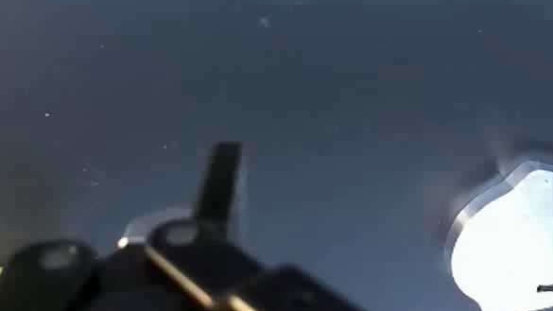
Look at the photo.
I'm trying to tell which is farther from the camera, the handle at (x=539, y=240) or pixel (x=144, y=279).
[A] the handle at (x=539, y=240)
[B] pixel (x=144, y=279)
[A] the handle at (x=539, y=240)
I'm trying to tell which is farther from the camera, the black table at (x=76, y=11) or pixel (x=369, y=153).
[A] the black table at (x=76, y=11)
[B] pixel (x=369, y=153)
[B] pixel (x=369, y=153)
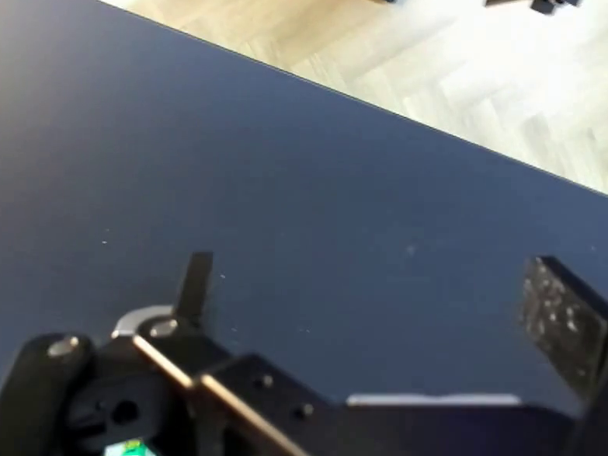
I'm trying to tell which is farther from the camera, pixel (x=421, y=92) or pixel (x=3, y=450).
[A] pixel (x=421, y=92)
[B] pixel (x=3, y=450)
[A] pixel (x=421, y=92)
I'm trying to tell which is farther from the camera, pixel (x=604, y=421) or pixel (x=343, y=15).
[A] pixel (x=604, y=421)
[B] pixel (x=343, y=15)
[B] pixel (x=343, y=15)
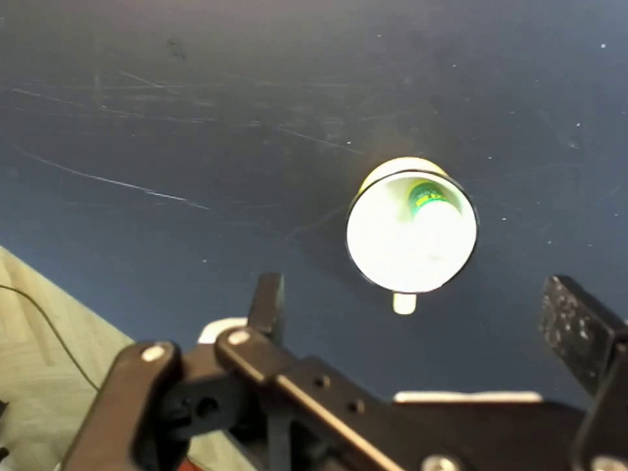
I'm trying to tell which is farther from the camera, pixel (x=85, y=184) or the narrow handle at (x=405, y=303).
[A] pixel (x=85, y=184)
[B] the narrow handle at (x=405, y=303)
[A] pixel (x=85, y=184)
